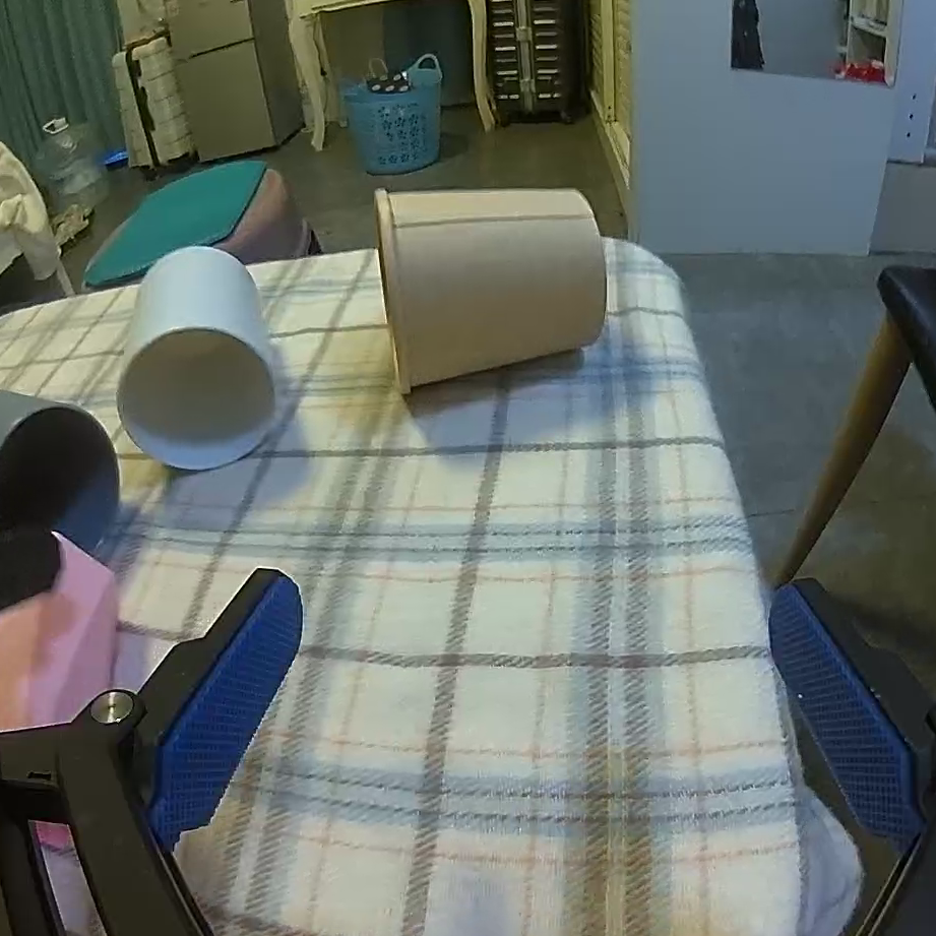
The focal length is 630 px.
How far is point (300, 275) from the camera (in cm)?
37.0
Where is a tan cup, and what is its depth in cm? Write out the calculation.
Location: (490, 278)
Endpoints: (384, 293), (604, 265)
Apparent size = √((604 − 384)² + (293 − 265)²) = 222 px
True size ≈ 8.7 cm
Depth = focal length × true size / apparent size = 630 × 8.7 / 222 = 24.7 cm
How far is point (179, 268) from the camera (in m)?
0.252
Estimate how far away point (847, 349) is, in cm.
112.1
